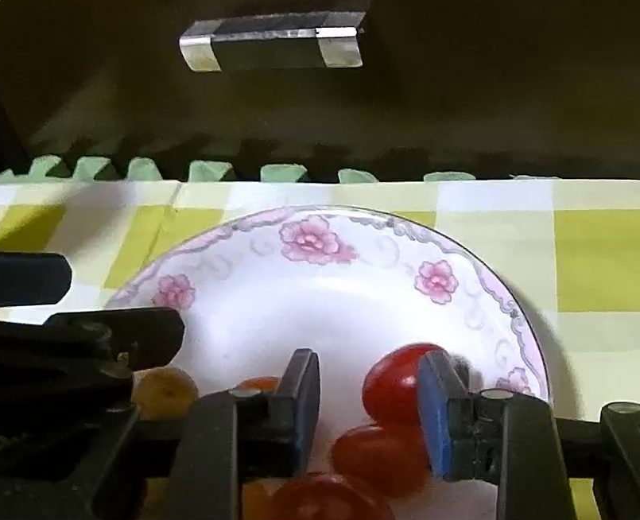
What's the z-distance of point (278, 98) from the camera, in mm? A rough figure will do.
297 mm
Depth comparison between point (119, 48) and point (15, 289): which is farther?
point (119, 48)
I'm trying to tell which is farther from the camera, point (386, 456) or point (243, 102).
point (243, 102)
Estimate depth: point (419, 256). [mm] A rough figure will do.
235 mm
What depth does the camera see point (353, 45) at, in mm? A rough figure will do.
242 mm
